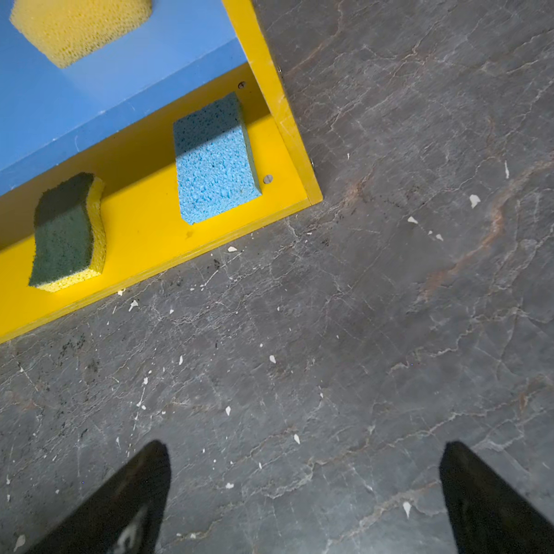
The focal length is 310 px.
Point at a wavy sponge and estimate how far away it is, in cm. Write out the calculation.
Pixel: (71, 239)
Edge pixels: (65, 286), (75, 175)
Size in pixels = √((75 − 65)² + (286 − 175)²) = 111 px
Physical size ≈ 11.6 cm
Distance = focal length × physical size / size in pixels = 310 × 11.6 / 111 = 32.4 cm
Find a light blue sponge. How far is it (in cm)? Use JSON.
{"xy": [215, 164], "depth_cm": 29.6}
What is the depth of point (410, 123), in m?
0.280
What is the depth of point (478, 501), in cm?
7.4
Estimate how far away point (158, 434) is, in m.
0.251
